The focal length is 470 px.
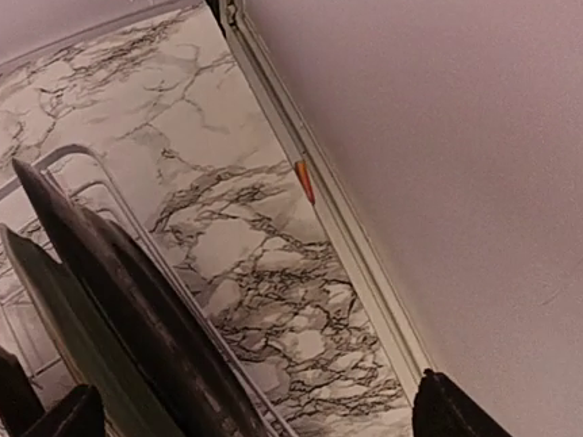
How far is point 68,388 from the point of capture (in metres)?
0.30

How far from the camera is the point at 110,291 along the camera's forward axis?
0.465 feet

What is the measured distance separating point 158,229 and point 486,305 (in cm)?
24.4

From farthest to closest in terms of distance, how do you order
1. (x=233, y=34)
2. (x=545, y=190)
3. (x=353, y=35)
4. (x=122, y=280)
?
(x=233, y=34) → (x=353, y=35) → (x=545, y=190) → (x=122, y=280)

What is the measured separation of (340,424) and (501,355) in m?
0.12

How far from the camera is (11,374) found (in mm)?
192

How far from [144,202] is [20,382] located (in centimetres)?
19.5

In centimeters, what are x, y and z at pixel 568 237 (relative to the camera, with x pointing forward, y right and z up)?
(18.5, 12.5, -1.1)

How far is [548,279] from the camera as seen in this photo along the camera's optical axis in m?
0.21

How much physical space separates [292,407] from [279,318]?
0.07 m

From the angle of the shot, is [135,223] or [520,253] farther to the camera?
[135,223]

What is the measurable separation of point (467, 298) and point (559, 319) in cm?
8.3

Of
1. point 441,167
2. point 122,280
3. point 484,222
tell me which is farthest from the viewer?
point 441,167

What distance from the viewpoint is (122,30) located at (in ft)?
1.41

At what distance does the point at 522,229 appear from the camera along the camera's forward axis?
214 mm

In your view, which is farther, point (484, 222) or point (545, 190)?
point (484, 222)

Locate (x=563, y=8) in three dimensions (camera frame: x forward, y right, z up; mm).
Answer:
(140, 103, 74)

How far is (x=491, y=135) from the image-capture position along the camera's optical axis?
0.21 m

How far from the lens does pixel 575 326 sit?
19.6 centimetres

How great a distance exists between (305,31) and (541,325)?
0.29 m

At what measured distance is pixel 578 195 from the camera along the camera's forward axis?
6.77 inches

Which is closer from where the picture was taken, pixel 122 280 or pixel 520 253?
pixel 122 280

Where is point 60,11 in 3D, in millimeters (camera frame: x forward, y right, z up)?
(404, -236, 210)
